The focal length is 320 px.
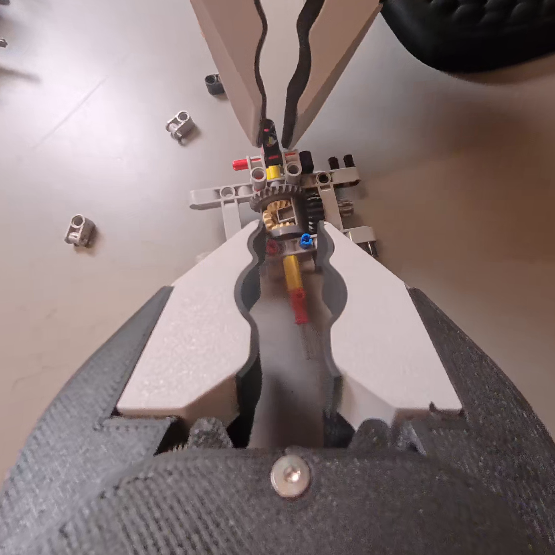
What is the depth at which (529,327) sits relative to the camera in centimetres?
15.7

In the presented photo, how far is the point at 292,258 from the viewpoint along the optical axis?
0.492ft

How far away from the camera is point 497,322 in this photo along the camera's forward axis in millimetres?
158

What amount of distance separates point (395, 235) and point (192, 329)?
0.416ft

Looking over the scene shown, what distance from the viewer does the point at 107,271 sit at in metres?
0.17

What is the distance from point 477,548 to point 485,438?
2.0 cm

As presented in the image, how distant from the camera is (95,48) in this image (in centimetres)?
20.2

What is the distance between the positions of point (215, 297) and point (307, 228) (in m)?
0.07

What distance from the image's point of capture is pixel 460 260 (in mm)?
166

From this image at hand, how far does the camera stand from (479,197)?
173 mm

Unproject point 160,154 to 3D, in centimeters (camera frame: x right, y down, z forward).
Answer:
(-6.7, -7.2, 18.5)

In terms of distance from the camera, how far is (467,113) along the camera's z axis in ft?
0.60

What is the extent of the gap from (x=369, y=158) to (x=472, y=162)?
0.06m

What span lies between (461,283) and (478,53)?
0.464 feet

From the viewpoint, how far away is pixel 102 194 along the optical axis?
0.592ft

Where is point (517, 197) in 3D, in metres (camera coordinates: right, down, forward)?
(0.135, -0.046, 0.172)

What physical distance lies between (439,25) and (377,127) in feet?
0.23

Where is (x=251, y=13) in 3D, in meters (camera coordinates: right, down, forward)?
(-0.008, -0.086, 0.098)
